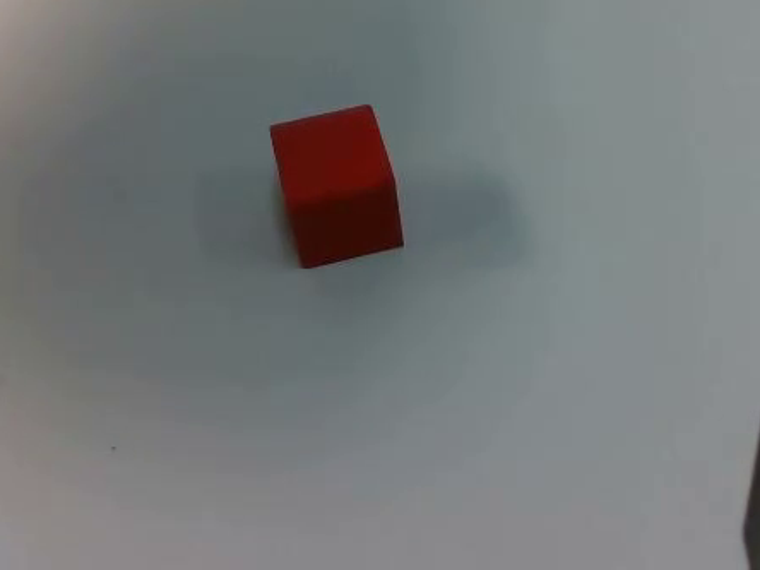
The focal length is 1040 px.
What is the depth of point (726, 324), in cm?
45.8
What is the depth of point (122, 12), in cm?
62.6
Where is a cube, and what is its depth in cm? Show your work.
Position in the image: (336, 184)
Endpoints: (321, 115), (353, 257)
Apparent span = sqrt((353 - 321)^2 + (257 - 115)^2) = 146 px
Actual span ≈ 6.8 cm
Distance = focal length * actual span / apparent span = 1040 * 6.8 / 146 = 48.4 cm
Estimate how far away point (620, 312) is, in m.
0.465
